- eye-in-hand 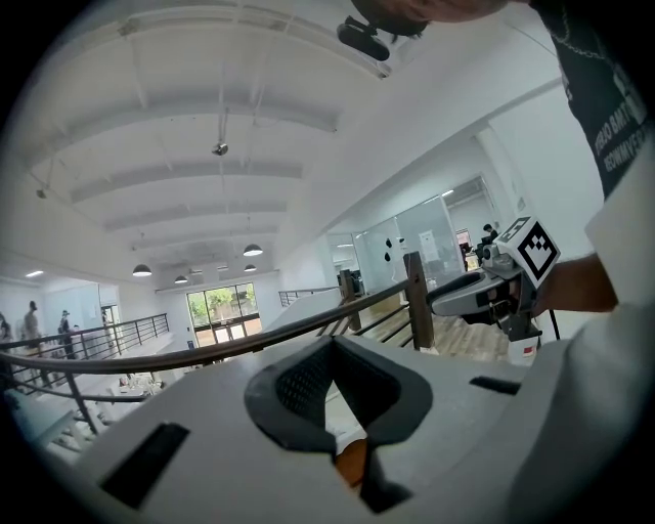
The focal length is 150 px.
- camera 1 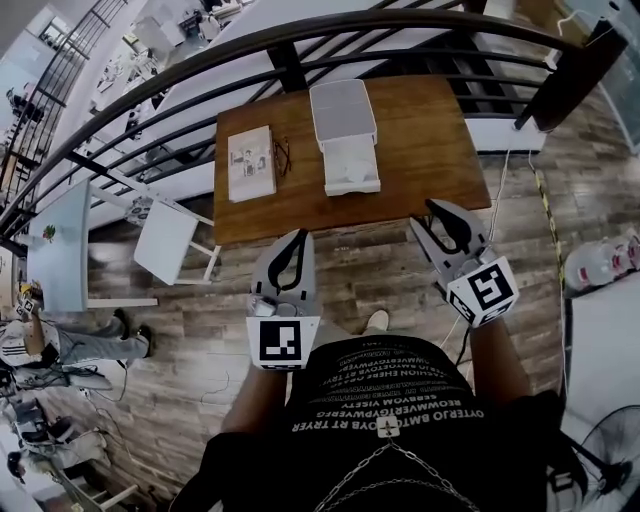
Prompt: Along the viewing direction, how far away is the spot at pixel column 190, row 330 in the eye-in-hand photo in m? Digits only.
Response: 5.6

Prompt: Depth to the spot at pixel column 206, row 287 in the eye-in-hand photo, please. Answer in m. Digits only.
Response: 5.9

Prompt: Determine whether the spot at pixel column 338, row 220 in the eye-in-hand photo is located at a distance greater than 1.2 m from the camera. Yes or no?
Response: Yes

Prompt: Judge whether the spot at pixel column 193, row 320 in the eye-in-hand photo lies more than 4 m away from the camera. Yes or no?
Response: Yes

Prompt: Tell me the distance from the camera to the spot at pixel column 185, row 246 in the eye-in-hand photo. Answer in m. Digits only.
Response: 5.0

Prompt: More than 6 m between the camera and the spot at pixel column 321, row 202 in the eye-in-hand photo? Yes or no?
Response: No

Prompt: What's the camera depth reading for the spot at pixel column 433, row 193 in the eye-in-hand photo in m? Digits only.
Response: 3.0

